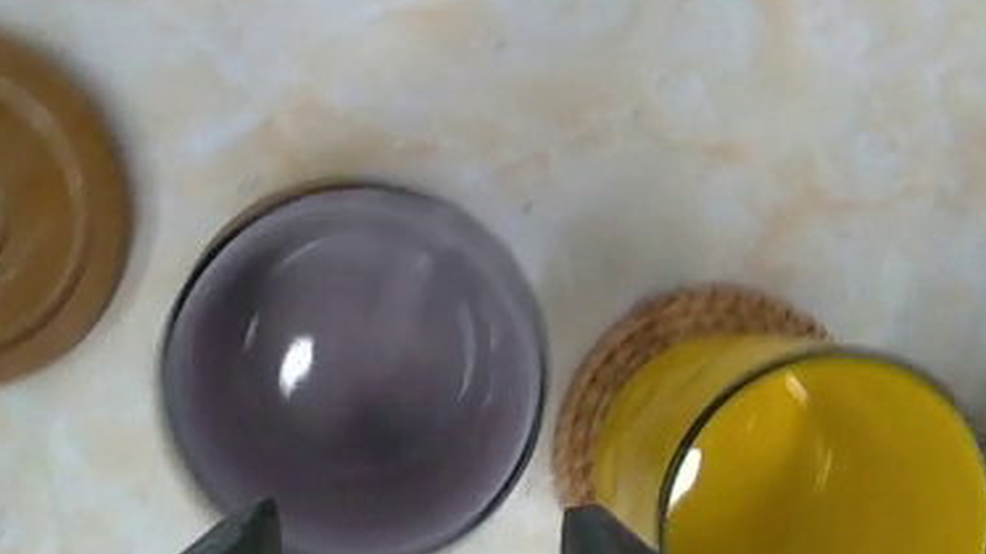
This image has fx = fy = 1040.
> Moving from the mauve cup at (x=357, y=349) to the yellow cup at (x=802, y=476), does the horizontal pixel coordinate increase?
Yes
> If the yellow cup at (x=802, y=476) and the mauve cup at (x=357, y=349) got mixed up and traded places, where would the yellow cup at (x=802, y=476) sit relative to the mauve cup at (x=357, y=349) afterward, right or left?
Left
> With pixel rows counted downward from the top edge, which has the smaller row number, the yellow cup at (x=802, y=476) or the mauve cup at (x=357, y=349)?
The mauve cup
